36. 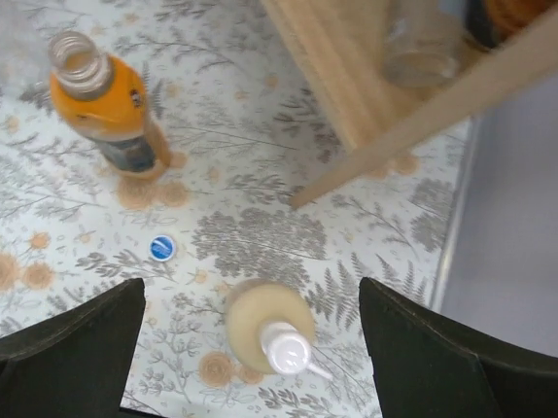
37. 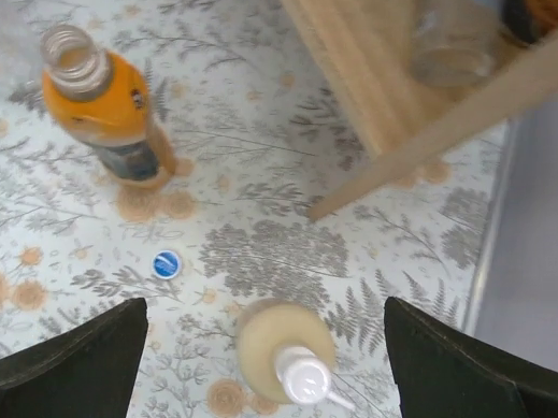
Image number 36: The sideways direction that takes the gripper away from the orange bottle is right.
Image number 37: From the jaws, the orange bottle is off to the left as seen in the photo.
